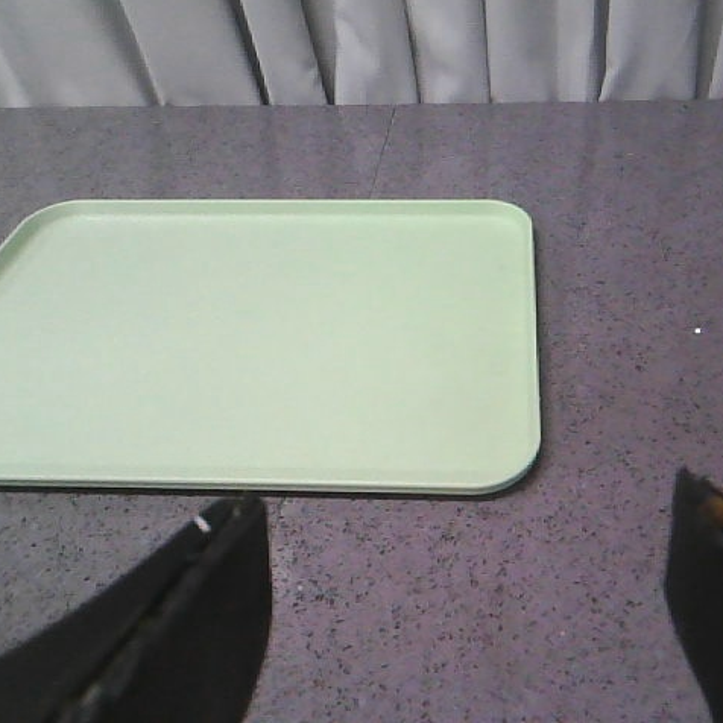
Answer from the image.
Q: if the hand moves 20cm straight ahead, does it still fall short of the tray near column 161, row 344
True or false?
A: true
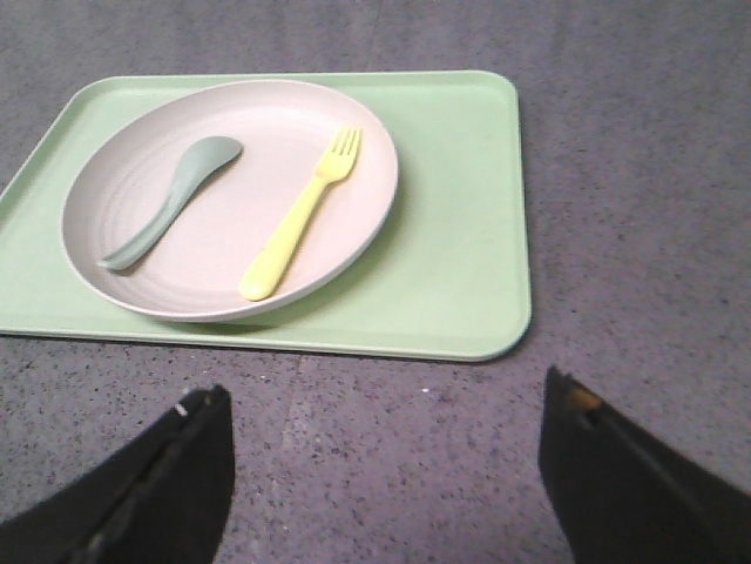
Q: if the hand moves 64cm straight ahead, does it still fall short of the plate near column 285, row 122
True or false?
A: false
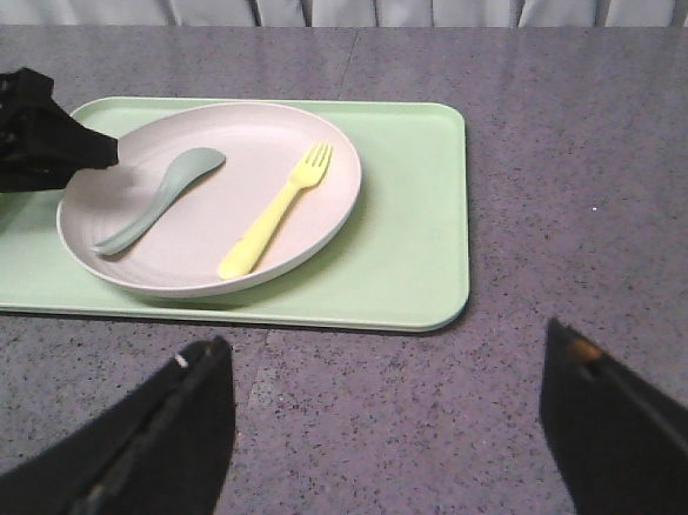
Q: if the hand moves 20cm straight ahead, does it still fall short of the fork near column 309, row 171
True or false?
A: true
